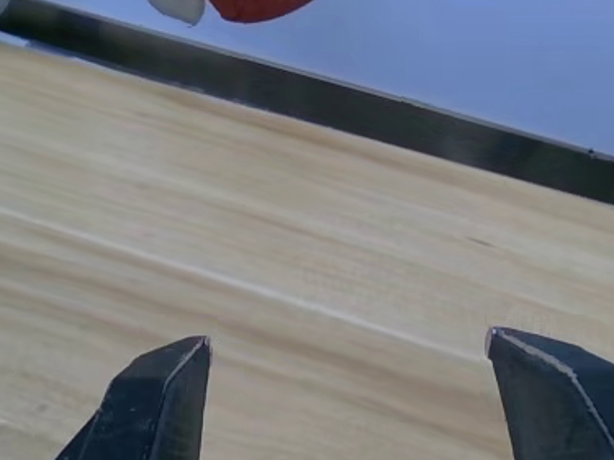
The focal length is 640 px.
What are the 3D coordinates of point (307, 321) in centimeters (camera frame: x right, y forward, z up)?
(0.0, 24.5, -3.5)

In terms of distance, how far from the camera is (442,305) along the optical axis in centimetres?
25.6

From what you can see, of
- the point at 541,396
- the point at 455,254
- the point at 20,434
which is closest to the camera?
the point at 541,396

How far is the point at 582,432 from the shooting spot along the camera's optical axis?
0.231 ft

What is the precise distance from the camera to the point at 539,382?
83 millimetres

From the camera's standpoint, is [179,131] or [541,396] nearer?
[541,396]

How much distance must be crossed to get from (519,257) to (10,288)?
0.209 metres

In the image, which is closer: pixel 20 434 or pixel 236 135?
pixel 20 434

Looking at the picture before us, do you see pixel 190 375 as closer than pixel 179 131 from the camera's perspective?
Yes

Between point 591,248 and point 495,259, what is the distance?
4.7cm

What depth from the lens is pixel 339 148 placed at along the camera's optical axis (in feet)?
1.014

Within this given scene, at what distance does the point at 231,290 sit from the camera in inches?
9.88

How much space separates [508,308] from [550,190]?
2.98 inches

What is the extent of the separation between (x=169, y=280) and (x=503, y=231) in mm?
146

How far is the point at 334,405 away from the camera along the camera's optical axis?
0.221 metres

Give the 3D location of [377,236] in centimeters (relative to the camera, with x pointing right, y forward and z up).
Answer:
(3.0, 27.6, -0.3)

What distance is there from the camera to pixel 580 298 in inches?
10.45

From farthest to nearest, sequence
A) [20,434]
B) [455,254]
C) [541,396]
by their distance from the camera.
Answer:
[455,254] → [20,434] → [541,396]

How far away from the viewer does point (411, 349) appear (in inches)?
9.45

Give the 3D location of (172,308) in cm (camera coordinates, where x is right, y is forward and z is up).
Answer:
(-5.2, 24.4, -3.0)

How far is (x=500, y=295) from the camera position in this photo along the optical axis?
26.2 centimetres

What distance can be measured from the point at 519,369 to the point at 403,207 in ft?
0.657

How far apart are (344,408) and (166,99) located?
0.183 metres
